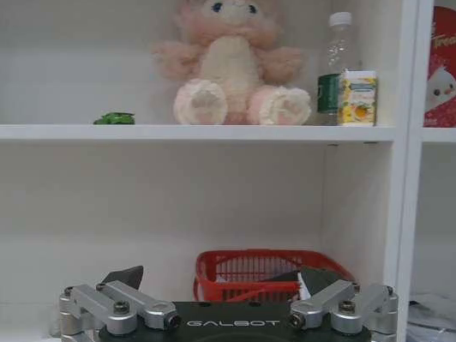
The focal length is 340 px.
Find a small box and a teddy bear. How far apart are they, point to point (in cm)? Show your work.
Small box: pixel (357, 85), depth ≈ 47.0 cm
Teddy bear: pixel (230, 65), depth ≈ 53.0 cm
Gap across the image ≈ 18.0 cm
Depth gap = 53.0 - 47.0 = 6.0 cm
Distance = √(gap across the image² + depth gap²) = √(18.0² + 6.0²) = 19.0 cm
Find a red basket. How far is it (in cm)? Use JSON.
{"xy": [239, 271], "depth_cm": 68.9}
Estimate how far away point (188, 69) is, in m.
0.554
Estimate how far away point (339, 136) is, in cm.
43.2
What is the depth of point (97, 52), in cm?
64.6
